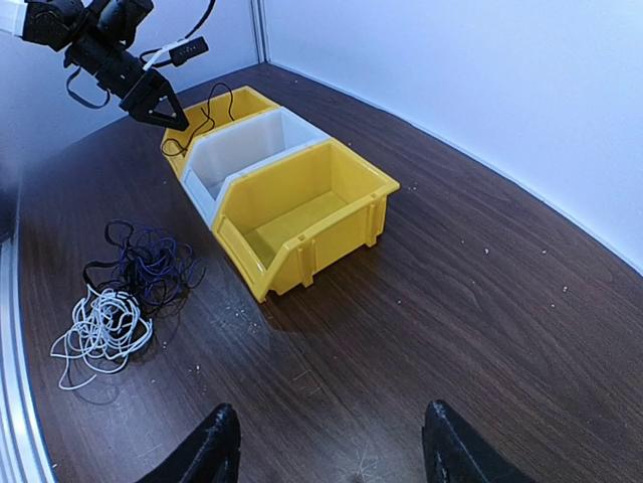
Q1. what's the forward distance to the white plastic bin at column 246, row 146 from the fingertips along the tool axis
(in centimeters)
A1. 42.8 centimetres

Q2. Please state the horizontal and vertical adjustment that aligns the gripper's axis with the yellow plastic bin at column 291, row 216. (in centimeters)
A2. Left 4.6 centimetres, down 5.9 centimetres

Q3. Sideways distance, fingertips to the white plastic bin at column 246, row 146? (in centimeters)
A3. Left 11.9 centimetres

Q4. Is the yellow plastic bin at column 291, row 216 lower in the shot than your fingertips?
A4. No

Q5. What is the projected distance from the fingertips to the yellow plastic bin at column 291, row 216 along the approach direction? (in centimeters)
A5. 34.2 centimetres

